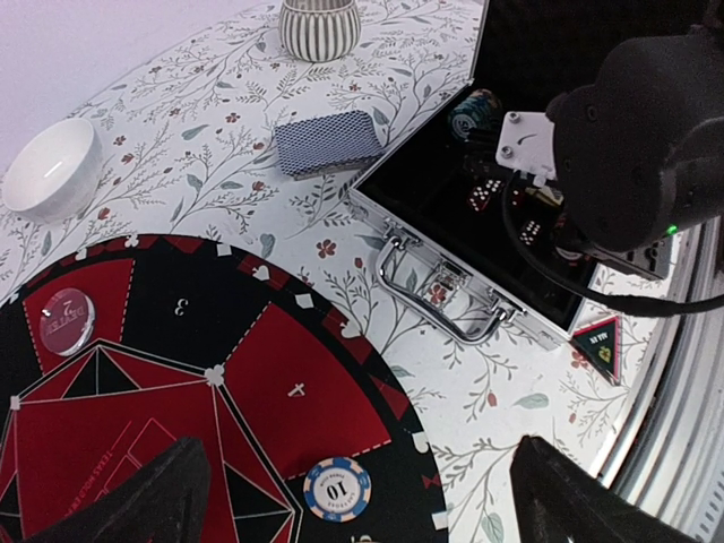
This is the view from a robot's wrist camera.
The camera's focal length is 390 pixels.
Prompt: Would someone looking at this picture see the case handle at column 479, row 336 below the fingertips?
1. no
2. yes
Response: 1

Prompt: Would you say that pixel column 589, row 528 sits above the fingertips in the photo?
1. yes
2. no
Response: 2

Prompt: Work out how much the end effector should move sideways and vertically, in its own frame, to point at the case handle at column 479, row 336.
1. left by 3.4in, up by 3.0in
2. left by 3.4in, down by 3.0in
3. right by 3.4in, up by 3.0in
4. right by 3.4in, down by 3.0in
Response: 4

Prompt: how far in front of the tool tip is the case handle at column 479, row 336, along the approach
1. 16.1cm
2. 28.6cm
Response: 1

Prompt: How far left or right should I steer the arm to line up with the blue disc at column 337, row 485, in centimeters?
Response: left by 1.3cm

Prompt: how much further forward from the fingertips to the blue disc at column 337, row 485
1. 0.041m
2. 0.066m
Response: 2

